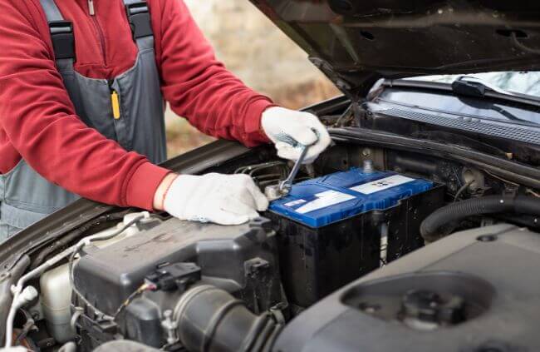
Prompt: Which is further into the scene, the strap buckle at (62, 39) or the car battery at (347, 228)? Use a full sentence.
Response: Between the strap buckle at (62, 39) and the car battery at (347, 228), the one lying at greater depth is the strap buckle.

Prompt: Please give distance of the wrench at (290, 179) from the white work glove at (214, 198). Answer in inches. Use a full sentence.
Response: A string stretched from the wrench at (290, 179) to the white work glove at (214, 198) would measure 5.2 in.

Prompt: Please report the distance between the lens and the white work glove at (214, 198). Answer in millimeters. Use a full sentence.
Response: In this image, the depth of the white work glove at (214, 198) is roughly 1314 mm.

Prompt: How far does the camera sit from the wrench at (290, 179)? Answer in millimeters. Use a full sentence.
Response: From the viewpoint of this photo, the wrench at (290, 179) is 1388 mm away.

